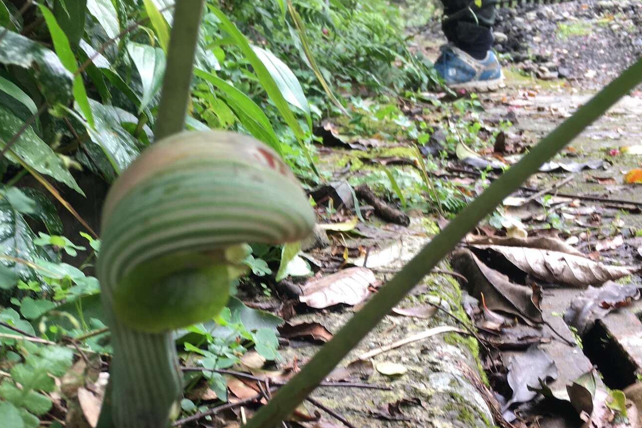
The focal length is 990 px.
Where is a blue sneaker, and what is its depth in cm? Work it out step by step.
Position in the image: (468, 70)
Edges: (436, 62), (502, 78)
Span in the image = sqrt((502 - 436)^2 + (78 - 62)^2) = 68 px
Physical span: about 23.7 cm
Depth = focal length * physical span / span in the image = 990 * 23.7 / 68 = 345.0 cm
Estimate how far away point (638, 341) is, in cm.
130.3
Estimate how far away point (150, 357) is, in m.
0.677
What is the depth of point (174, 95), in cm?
68.1
